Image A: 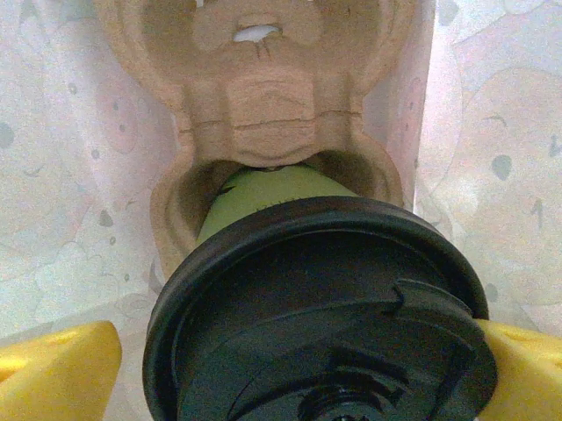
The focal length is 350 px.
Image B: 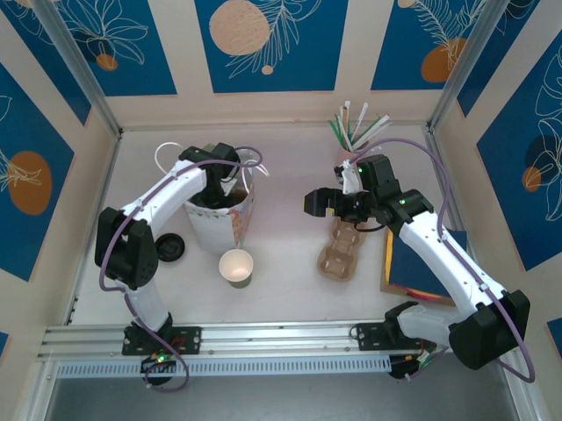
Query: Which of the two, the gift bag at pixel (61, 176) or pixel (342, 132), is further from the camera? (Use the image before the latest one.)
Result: My answer is the gift bag at pixel (61, 176).
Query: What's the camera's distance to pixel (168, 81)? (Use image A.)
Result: 128 millimeters from the camera.
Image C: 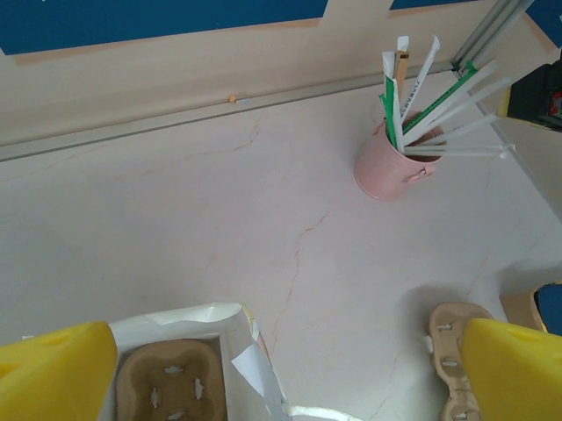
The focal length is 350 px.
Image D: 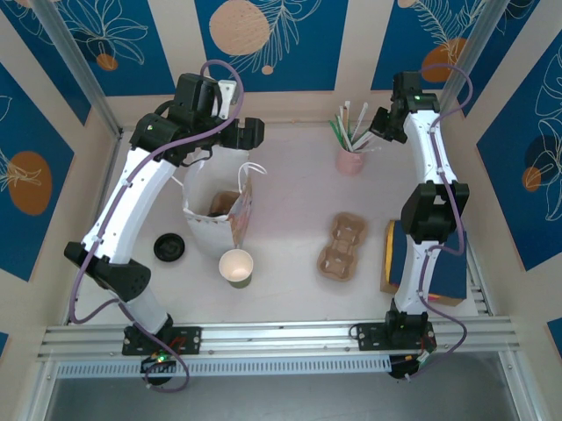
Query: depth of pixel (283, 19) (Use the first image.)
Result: It's about 145 millimeters away.
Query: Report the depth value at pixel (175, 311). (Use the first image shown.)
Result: 82 millimeters from the camera.
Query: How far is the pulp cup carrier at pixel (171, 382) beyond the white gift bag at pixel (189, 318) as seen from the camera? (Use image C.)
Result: 209 millimeters more distance.
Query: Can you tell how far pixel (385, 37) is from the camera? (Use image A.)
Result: It's about 120 millimeters away.
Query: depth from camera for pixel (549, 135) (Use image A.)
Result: It's about 177 millimeters away.
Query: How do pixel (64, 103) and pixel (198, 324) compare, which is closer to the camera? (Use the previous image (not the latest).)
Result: Pixel (198, 324) is the nearer one.
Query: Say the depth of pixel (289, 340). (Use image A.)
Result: It's about 72 millimeters away.
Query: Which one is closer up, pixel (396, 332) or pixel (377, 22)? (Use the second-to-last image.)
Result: Pretty sure it's pixel (396, 332).
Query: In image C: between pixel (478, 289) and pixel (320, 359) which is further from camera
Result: Pixel (478, 289) is the farther one.
